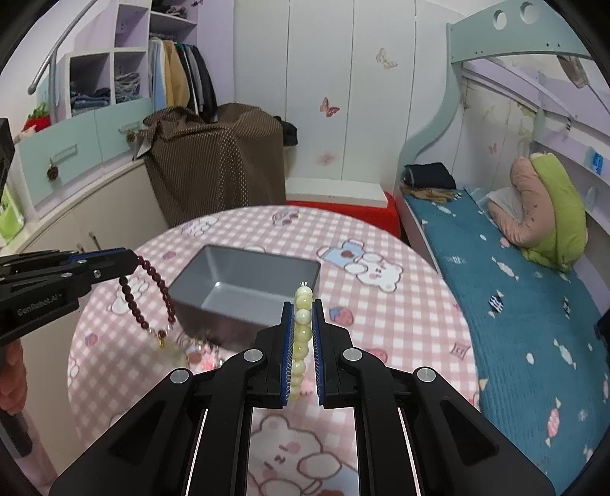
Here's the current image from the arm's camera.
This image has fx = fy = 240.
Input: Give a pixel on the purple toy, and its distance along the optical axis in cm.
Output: Not visible.
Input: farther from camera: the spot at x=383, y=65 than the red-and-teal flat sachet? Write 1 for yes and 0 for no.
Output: Not visible.
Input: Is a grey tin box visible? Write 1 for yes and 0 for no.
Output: 1
